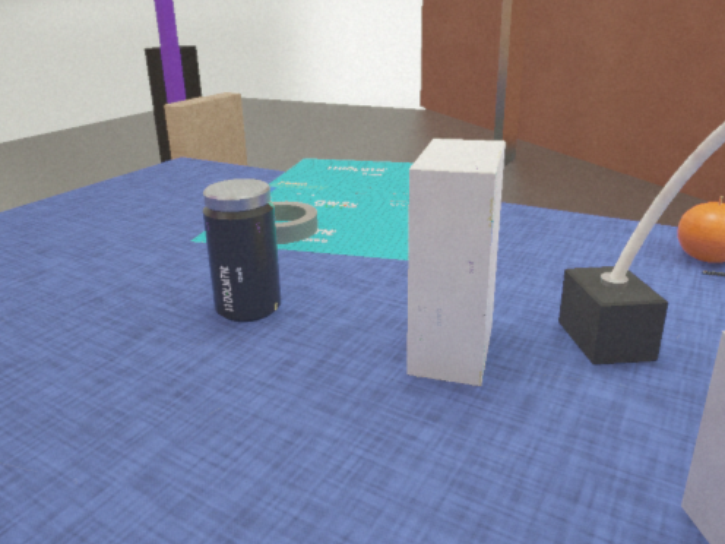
The distance between the camera and the box at column 453, row 258 comes out to 44.8 centimeters.
Relative to the camera, the jar at column 241, row 249 sits at a depth of 54.7 centimeters.
The range from the camera to the spot at column 475, row 244 is 43.9 centimeters.
The camera is separated from the spot at column 260, row 262 by 56.1 centimeters.
The photo places the spot at column 392, row 244 at a depth of 76.0 centimeters.
Along the camera's viewing axis, the spot at column 661, row 461 is 41.3 centimeters out.
The scene depth at the spot at column 640, row 372 is 50.5 centimeters.
The spot at column 459, row 490 is at a depth of 39.0 centimeters.
